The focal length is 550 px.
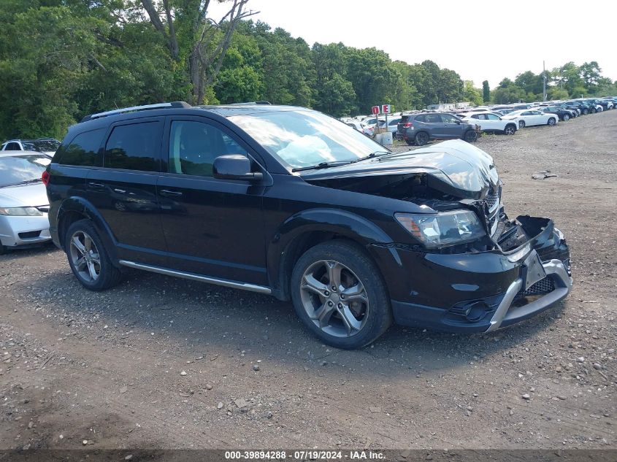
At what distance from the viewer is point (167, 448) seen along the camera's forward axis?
323cm

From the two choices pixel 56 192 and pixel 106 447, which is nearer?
pixel 106 447

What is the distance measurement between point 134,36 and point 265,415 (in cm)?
2577

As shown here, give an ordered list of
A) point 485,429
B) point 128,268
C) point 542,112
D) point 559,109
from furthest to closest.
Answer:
1. point 559,109
2. point 542,112
3. point 128,268
4. point 485,429

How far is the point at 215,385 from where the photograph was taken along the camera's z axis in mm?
3906

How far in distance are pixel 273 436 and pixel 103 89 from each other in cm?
2436

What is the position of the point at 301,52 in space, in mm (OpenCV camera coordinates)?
(-1011, -24780, 76625)

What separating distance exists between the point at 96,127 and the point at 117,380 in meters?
3.07

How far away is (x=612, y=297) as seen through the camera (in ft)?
15.9

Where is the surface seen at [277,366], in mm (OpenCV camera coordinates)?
(-233, 1003, 4109)

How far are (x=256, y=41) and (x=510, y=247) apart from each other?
6568 cm

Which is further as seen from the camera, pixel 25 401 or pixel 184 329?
pixel 184 329

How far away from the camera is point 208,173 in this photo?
15.9 ft

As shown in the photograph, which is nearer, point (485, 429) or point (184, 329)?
point (485, 429)

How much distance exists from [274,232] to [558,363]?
2267 millimetres

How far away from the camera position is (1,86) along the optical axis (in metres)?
23.9

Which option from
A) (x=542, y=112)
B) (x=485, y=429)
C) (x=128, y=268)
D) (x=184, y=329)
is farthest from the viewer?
(x=542, y=112)

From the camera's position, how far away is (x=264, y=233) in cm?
449

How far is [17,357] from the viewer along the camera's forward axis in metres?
4.70

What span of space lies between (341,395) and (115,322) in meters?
2.63

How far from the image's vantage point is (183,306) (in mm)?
5504

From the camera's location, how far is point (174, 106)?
211 inches

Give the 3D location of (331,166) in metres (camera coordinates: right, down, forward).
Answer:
(0.19, -0.55, 4.64)
